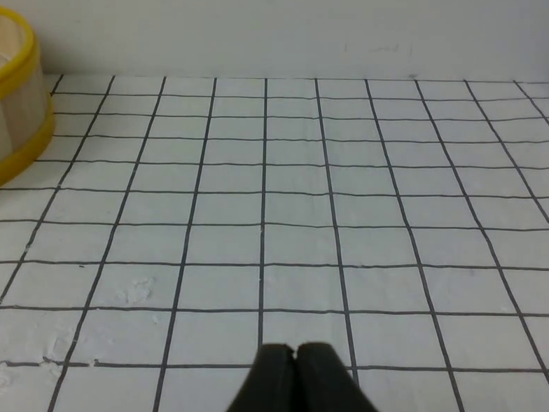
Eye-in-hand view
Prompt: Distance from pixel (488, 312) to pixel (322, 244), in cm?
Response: 10.1

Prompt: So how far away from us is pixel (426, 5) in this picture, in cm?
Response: 55.6

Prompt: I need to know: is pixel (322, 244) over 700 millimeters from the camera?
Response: nope

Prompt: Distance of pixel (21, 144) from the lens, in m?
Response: 0.423

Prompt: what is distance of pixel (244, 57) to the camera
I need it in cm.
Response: 57.7

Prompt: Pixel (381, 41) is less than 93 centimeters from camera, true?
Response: yep

